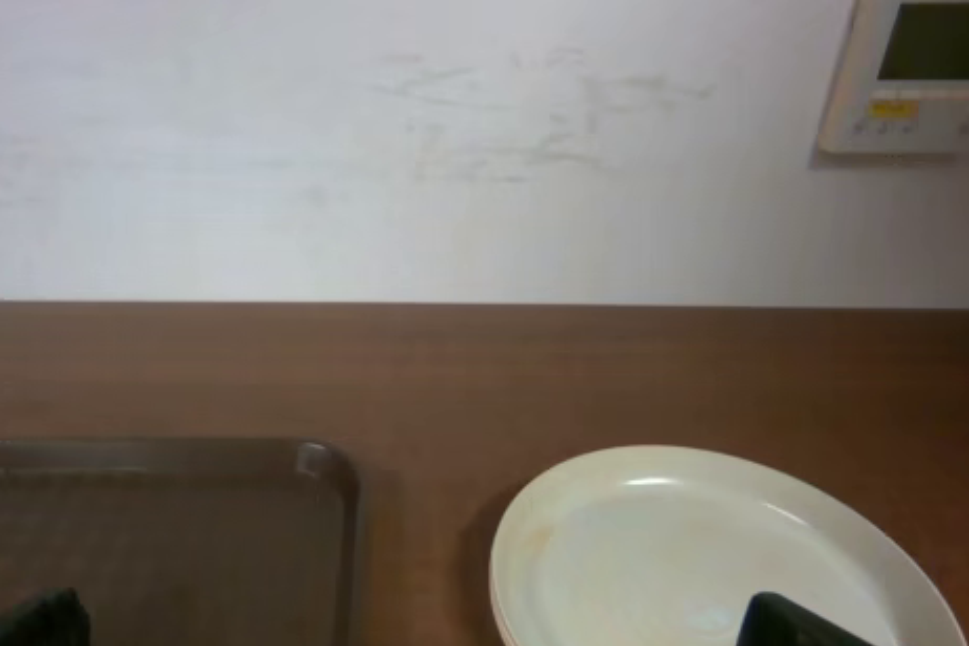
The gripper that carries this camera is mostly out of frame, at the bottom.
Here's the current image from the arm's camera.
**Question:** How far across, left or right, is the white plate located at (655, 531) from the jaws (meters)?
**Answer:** 0.127 meters to the right

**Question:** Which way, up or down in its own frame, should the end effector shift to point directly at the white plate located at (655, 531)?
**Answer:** down

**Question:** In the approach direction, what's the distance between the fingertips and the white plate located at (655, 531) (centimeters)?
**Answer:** 21.7 centimeters

